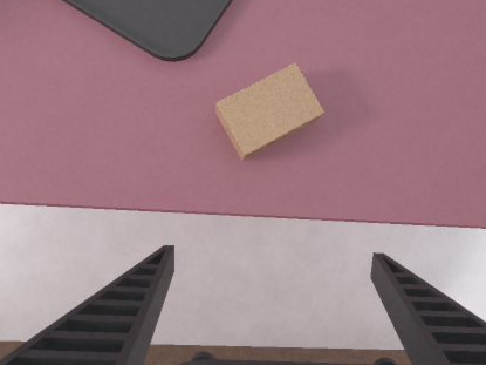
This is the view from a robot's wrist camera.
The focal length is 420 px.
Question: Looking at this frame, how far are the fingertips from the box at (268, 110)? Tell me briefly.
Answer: The box at (268, 110) sits 20.1 centimetres from the gripper's fingertips.

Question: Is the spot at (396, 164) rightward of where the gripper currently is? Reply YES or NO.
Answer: YES

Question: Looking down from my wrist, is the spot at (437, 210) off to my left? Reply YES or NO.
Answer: NO

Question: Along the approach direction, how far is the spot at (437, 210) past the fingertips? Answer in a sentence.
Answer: For the fingertips to be even with the spot at (437, 210), the arm must advance 21.6 centimetres.

